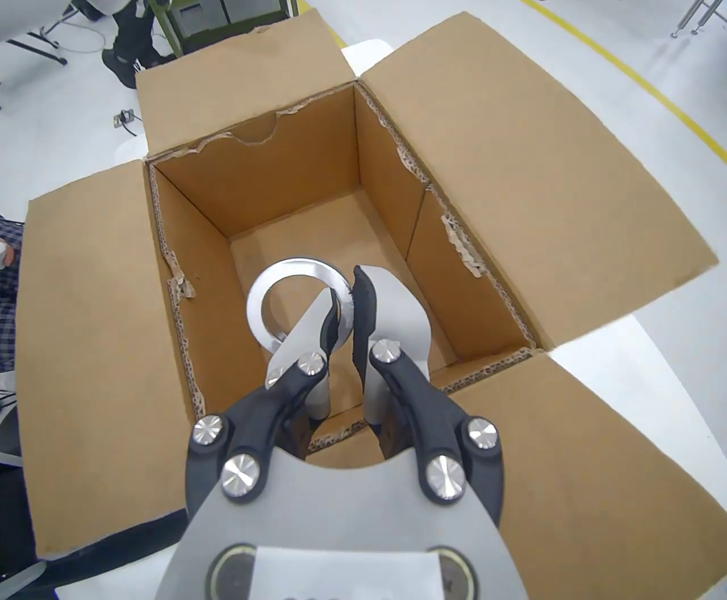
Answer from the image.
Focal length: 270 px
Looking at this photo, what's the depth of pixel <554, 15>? 163.8 centimetres
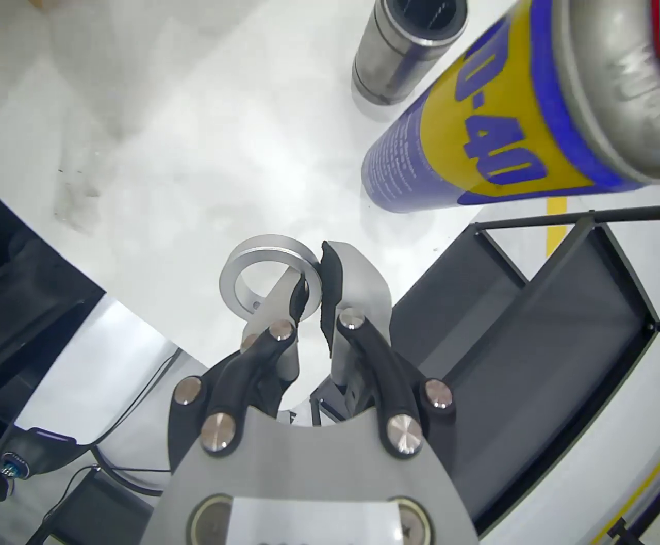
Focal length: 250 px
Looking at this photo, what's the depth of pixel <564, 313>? 46.2 centimetres
